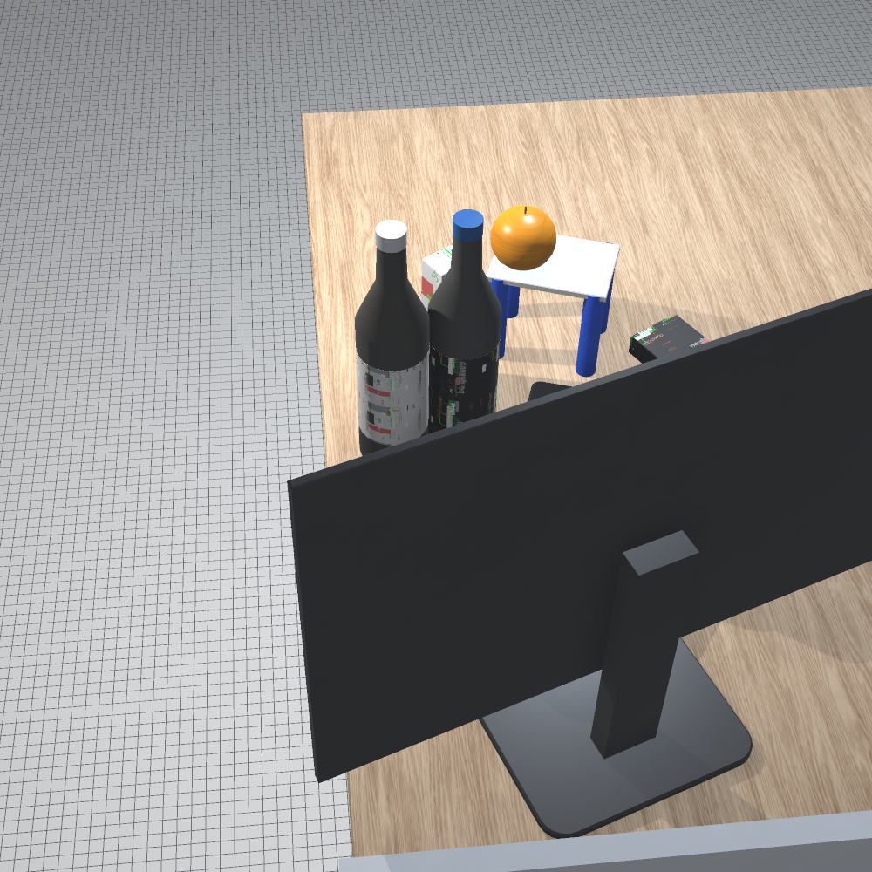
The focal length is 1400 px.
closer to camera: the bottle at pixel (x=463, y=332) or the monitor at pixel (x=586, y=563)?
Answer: monitor
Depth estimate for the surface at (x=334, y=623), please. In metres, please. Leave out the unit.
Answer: 0.99
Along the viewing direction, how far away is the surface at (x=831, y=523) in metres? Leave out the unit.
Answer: 1.21
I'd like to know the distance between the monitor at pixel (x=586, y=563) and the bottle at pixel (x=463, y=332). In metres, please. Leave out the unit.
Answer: 0.39
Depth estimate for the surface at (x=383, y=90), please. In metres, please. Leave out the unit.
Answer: 3.26
